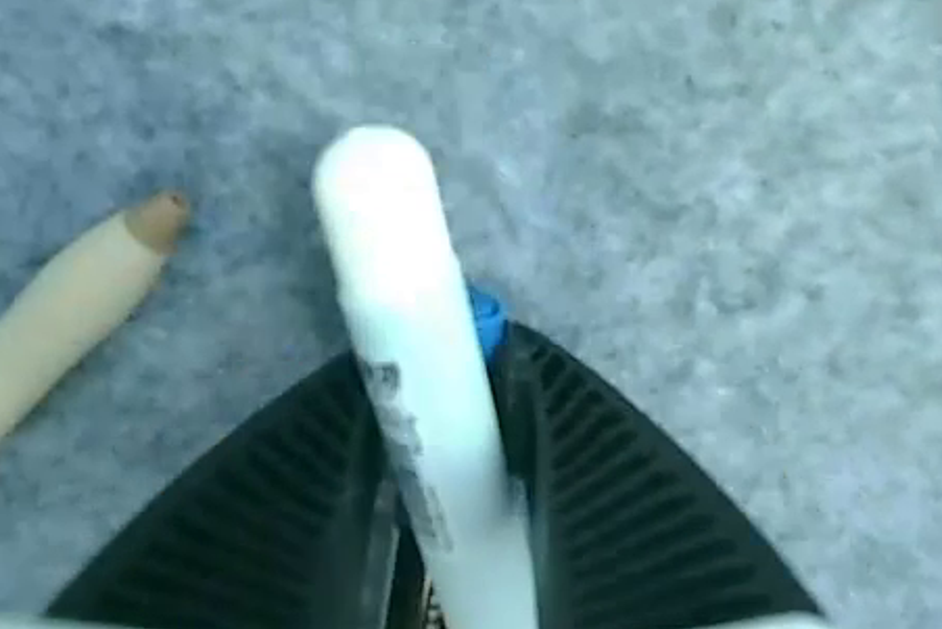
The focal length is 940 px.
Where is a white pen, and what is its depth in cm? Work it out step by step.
Position in the image: (402, 306)
Edges: (378, 423), (489, 391)
Apparent span = sqrt((489 - 378)**2 + (423 - 391)**2) = 116 px
True span ~ 1.3 cm
Distance from the camera = focal length * true span / apparent span = 940 * 1.3 / 116 = 10.5 cm
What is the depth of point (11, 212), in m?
0.115
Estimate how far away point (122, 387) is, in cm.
12.4
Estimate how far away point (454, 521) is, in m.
0.110
